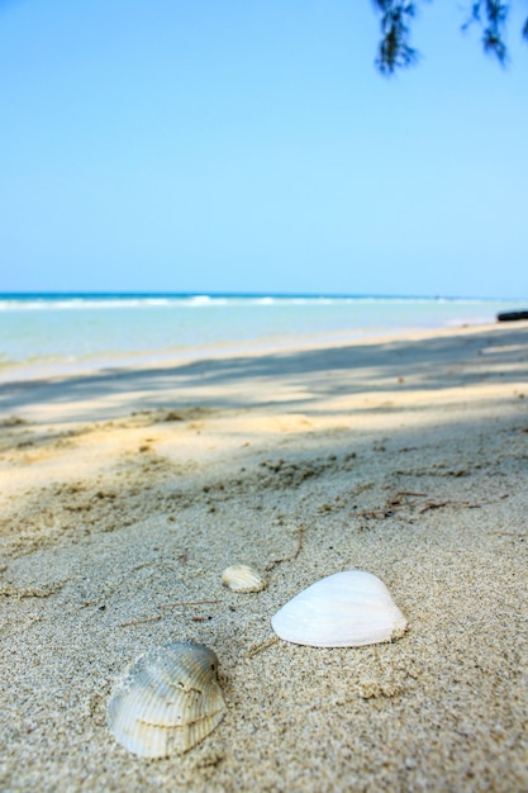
Along its longest axis, how long is the white seashell @ (341, 613)?
a. 0.055 m
b. 0.032 m
a

camera to the white seashell @ (341, 613) distance pls
a. 0.157 m
b. 0.037 m
c. 0.322 m
d. 0.077 m
c

